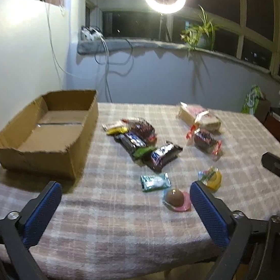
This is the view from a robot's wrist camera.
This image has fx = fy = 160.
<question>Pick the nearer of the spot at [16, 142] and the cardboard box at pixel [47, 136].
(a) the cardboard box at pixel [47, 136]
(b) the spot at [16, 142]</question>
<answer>b</answer>
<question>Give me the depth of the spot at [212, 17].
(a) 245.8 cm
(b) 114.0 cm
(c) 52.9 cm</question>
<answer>b</answer>
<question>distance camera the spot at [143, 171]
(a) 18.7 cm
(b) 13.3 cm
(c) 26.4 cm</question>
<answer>c</answer>
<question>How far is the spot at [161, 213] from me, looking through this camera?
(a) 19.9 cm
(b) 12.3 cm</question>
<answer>a</answer>
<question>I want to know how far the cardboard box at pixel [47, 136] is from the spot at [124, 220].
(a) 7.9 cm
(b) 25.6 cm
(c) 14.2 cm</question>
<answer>b</answer>
